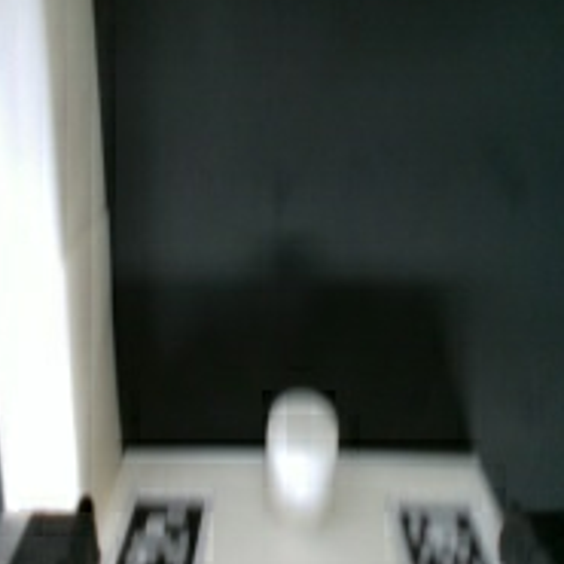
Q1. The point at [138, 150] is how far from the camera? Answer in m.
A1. 0.139

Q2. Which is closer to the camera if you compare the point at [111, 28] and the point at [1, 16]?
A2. point at [1, 16]

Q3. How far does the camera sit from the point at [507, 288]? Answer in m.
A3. 0.145

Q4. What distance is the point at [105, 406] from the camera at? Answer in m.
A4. 0.141

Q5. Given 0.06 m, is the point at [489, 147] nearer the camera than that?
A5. No

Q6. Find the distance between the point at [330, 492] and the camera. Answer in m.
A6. 0.131

